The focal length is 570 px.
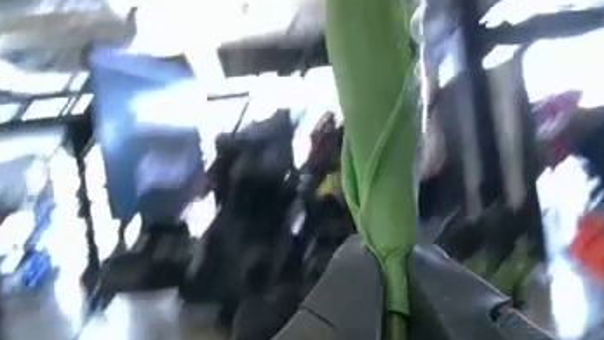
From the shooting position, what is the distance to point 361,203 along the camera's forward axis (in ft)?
0.335

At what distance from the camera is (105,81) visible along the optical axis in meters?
1.301

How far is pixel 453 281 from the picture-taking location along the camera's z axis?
82mm

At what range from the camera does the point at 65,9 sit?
13.069ft

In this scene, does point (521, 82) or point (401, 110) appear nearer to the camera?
point (401, 110)

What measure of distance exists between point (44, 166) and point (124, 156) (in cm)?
310.4

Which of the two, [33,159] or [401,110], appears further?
[33,159]

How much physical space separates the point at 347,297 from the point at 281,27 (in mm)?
3828

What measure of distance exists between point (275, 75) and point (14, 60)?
1871mm

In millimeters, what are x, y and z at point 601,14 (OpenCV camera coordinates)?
(1991, -1031, 3619)

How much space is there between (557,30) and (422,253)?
13.436ft

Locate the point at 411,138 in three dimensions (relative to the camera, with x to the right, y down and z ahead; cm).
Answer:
(2.0, -0.6, 10.4)

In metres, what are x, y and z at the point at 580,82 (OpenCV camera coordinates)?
(1.877, -0.587, 3.682)

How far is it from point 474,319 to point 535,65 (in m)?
4.057

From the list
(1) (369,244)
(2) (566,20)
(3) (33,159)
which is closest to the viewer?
(1) (369,244)

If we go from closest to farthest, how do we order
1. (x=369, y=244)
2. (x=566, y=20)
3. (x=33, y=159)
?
1. (x=369, y=244)
2. (x=566, y=20)
3. (x=33, y=159)

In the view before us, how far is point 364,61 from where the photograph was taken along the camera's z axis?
107mm

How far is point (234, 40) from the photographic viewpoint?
3.821m

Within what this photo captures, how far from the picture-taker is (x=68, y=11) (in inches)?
156.82

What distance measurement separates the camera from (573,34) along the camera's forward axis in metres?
3.669

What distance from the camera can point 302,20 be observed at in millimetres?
3756

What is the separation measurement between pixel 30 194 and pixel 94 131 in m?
3.154
